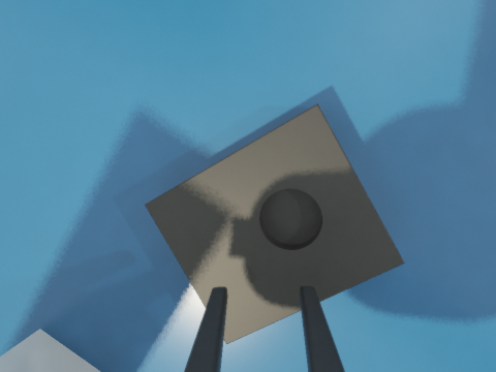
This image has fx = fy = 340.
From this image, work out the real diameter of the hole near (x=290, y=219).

2.3 centimeters

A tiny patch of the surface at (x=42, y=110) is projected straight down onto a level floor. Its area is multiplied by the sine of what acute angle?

90°

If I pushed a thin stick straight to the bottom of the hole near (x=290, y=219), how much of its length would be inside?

0.7 centimeters

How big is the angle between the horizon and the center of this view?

77°

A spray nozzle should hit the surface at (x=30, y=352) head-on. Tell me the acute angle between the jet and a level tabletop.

0°

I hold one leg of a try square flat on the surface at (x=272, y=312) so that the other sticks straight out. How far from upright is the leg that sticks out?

0°

